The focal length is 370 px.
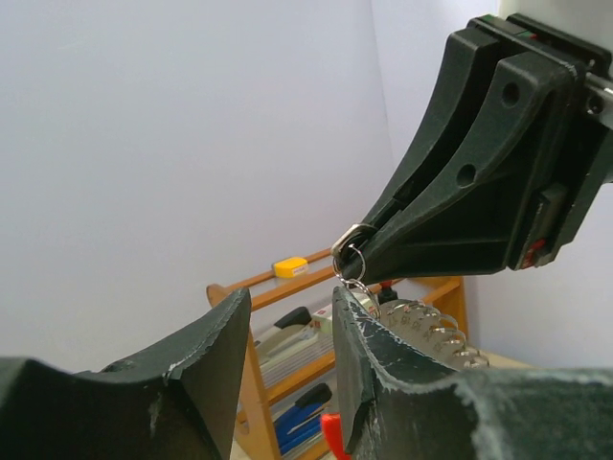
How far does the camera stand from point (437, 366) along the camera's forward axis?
0.078m

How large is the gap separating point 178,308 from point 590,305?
0.711m

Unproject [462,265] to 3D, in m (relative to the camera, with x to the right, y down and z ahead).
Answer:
(0.075, 0.016, 0.186)

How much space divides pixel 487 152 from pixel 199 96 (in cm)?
59.6

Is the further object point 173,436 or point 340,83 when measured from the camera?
point 340,83

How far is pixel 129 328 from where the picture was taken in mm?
594

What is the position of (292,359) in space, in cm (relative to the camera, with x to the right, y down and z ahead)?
(-3.1, 20.6, 60.8)

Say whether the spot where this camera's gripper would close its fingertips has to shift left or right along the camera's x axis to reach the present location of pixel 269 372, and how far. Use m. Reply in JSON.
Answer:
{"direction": "left", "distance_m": 0.057}

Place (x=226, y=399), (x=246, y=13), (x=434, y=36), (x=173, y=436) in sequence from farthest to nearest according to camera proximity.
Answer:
1. (x=434, y=36)
2. (x=246, y=13)
3. (x=226, y=399)
4. (x=173, y=436)

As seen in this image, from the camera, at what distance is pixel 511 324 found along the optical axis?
0.766m

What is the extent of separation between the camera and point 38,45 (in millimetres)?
500

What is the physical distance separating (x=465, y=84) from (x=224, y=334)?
0.422 feet

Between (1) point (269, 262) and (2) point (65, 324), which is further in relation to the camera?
(1) point (269, 262)

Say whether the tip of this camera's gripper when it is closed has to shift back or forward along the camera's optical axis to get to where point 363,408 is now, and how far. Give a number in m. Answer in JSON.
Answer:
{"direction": "back", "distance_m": 0.073}

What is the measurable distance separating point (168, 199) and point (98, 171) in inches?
4.32

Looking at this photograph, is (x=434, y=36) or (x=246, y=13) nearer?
(x=246, y=13)

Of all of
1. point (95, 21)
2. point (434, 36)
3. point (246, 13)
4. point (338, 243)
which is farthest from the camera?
point (434, 36)

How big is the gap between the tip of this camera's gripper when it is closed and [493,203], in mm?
99

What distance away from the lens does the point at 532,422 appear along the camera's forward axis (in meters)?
0.031

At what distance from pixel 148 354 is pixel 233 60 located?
680 millimetres

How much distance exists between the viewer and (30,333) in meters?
0.519

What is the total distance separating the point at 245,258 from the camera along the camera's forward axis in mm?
704

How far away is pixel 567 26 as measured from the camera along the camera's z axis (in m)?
0.130

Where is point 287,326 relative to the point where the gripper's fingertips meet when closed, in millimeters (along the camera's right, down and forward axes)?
(-31, 129, 470)

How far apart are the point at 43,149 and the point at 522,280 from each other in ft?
2.764

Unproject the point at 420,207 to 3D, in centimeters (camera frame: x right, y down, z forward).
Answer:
(4.7, -1.1, 16.1)

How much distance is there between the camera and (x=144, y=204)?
0.595 meters
